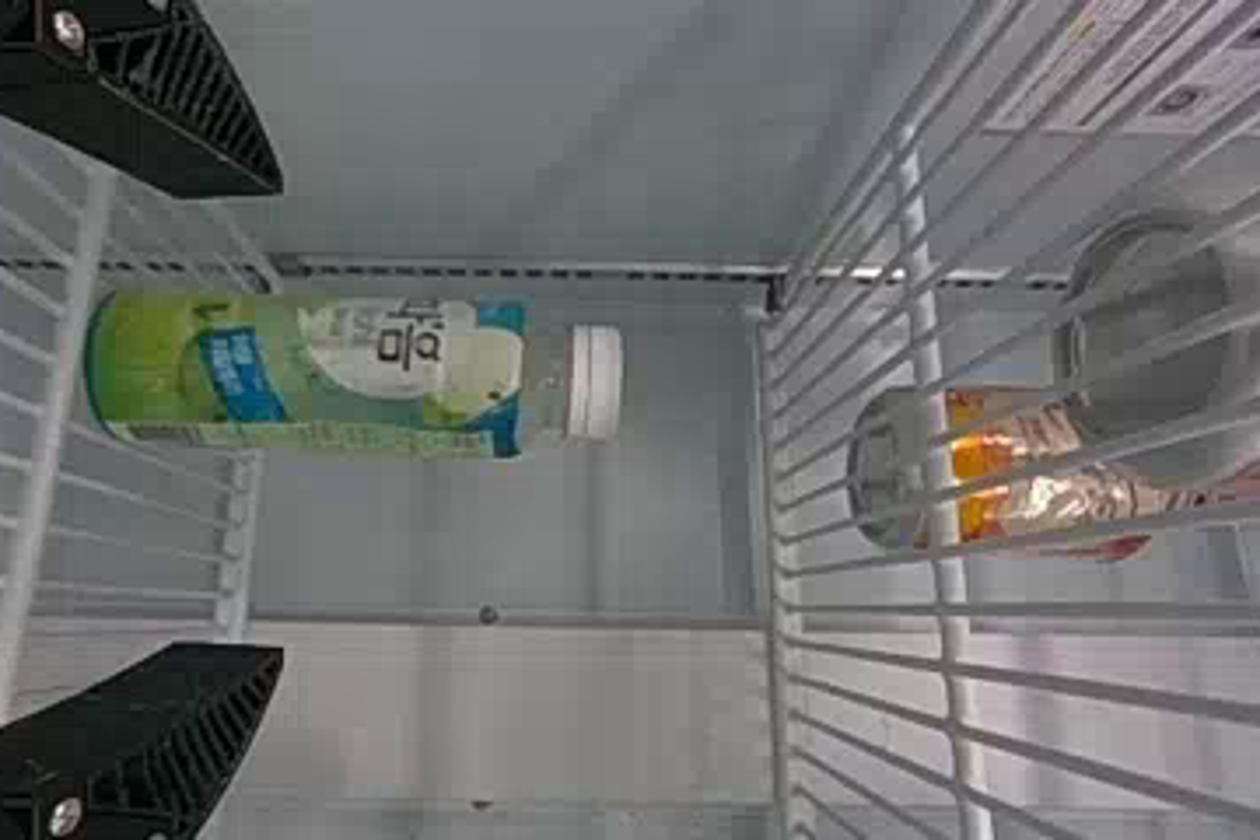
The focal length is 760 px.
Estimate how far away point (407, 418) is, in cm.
25.1
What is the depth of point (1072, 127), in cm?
29.2
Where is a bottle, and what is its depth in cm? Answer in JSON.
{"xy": [355, 376], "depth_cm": 24.4}
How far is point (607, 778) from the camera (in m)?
0.374
